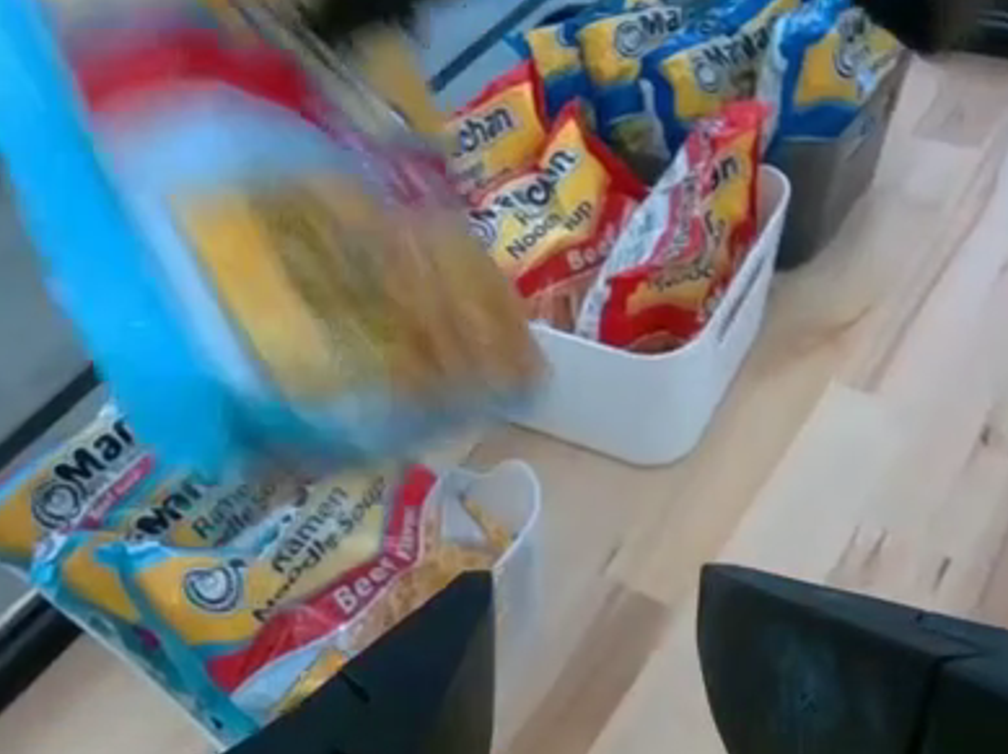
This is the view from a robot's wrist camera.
To reach the logo at 211,584, does the white plastic bin at 625,402 need to go left or right, judging by the image?
left
From the camera's view, does the red-and-yellow plastic Maruchan packet at 690,234 sit to the right or to the left of the logo at 211,584?
right
Ignoring left and right, is the white plastic bin at 625,402 up or down from the red-and-yellow plastic Maruchan packet at 690,234 in the picture?
down
Picture-wise, does getting the logo at 211,584 to the white plastic bin at 625,402 require moving it down or up?
up
